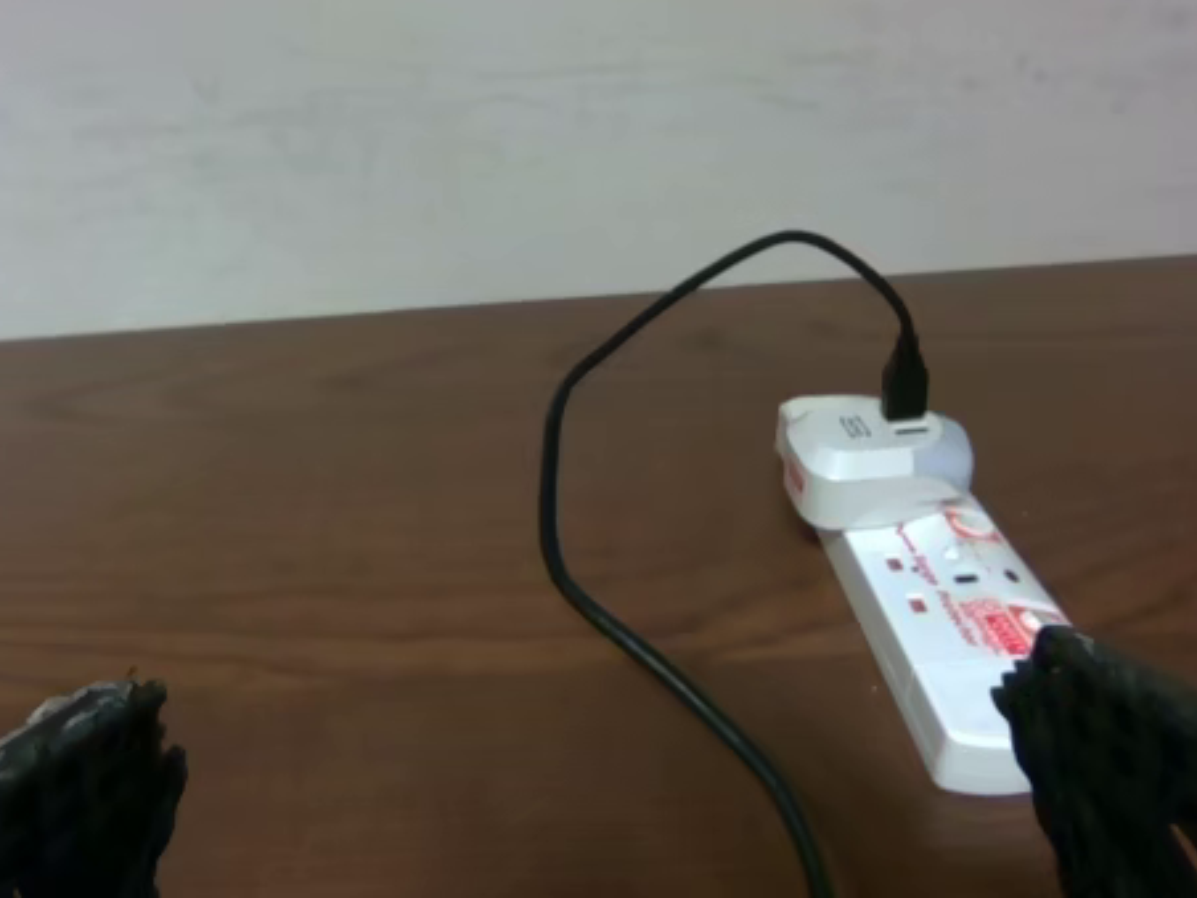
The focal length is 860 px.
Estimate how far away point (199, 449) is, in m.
0.467
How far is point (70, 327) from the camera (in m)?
0.635
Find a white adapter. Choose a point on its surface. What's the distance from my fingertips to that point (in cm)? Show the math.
Where the fingertips would meet: pixel (553, 731), depth ≈ 9.5 cm
White adapter: pixel (949, 602), depth ≈ 30.1 cm
Forward = object depth - fingertip depth = 30.1 - 9.5 = 20.6 cm
Right of the fingertips ≈ 13.9 cm
Down from the fingertips ≈ 3.1 cm
Distance = √(forward² + right² + down²) = √(20.6² + 13.9² + 3.1²) = 25.0 cm
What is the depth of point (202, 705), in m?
0.313
